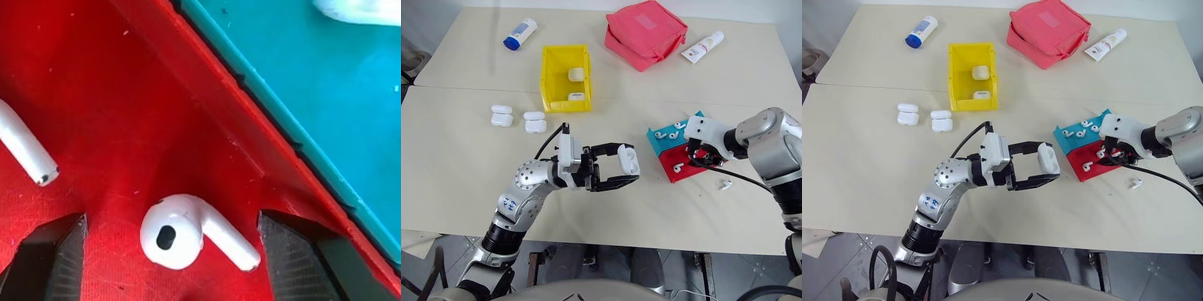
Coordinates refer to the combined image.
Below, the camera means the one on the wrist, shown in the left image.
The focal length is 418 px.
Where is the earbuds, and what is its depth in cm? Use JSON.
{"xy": [180, 234], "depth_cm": 10.7}
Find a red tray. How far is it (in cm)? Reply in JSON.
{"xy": [85, 93], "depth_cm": 10.8}
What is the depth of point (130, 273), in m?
0.120
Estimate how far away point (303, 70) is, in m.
0.112
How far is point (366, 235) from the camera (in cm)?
8.5
